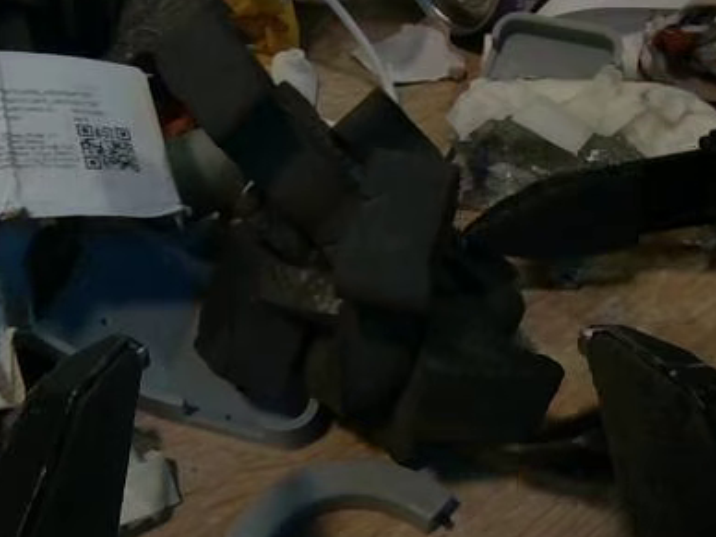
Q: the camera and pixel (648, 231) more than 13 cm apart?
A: yes
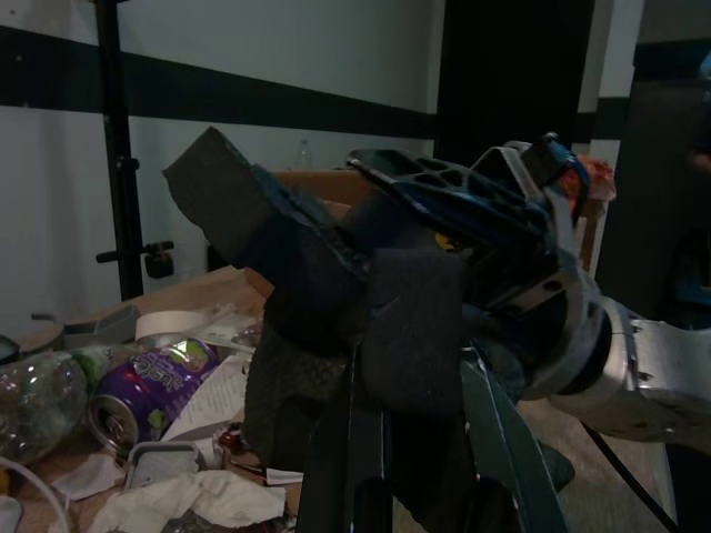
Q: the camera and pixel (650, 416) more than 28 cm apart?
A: no
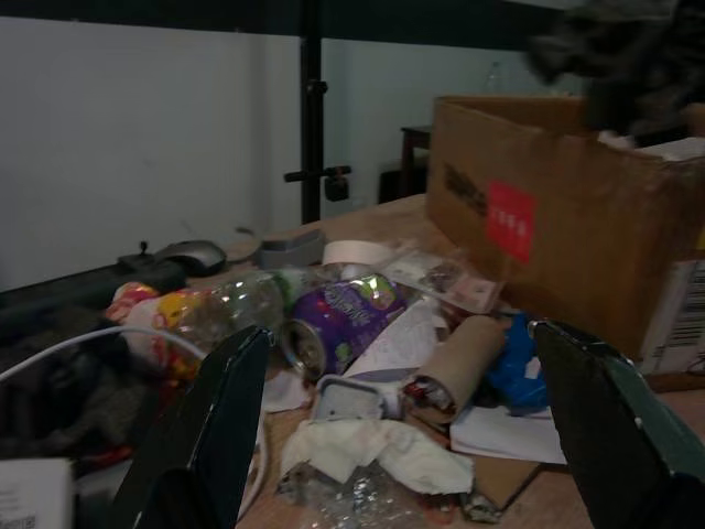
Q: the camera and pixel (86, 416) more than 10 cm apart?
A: yes
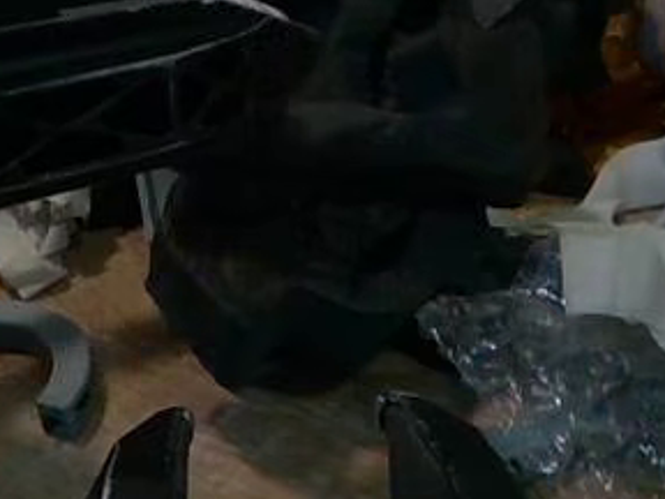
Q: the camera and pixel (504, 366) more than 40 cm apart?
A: no
